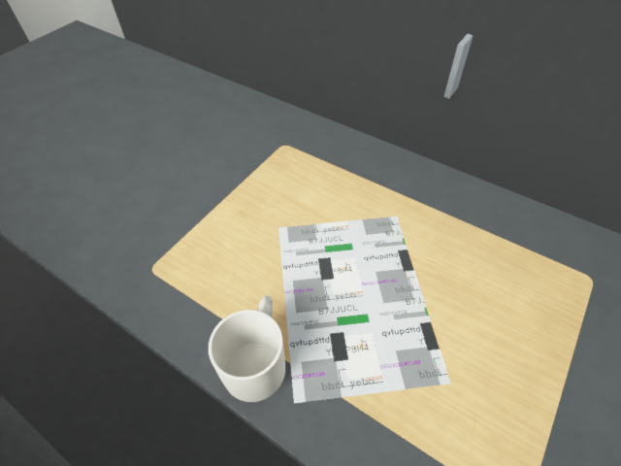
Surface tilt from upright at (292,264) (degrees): 90
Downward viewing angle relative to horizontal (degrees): 51
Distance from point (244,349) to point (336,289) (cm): 16.5
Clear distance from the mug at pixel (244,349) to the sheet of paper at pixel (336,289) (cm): 0.8
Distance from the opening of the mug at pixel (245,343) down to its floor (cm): 8.5
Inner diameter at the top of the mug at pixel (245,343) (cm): 8.2
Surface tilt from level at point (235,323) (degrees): 90
